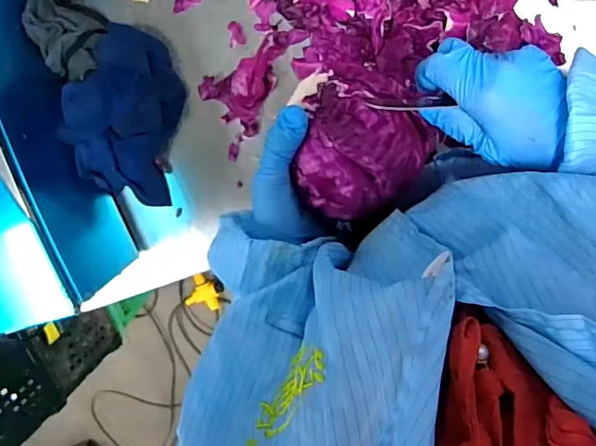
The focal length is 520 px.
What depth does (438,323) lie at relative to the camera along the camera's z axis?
20.9 centimetres

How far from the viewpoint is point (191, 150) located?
604mm

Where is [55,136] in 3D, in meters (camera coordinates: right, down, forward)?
(-0.275, -0.097, 0.535)

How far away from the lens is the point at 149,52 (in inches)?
20.60

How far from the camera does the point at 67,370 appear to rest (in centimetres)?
106.4

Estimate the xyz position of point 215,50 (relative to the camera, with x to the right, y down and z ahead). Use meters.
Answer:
(-0.091, -0.191, 0.543)

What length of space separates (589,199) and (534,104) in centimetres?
7.4

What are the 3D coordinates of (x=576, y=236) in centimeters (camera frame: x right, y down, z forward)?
(14.0, 0.9, 23.2)

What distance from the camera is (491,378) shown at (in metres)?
0.186

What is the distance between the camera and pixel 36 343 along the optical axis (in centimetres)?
99.1

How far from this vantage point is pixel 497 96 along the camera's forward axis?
291mm

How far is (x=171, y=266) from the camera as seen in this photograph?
2.081 ft

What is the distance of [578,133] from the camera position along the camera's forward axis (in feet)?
0.901
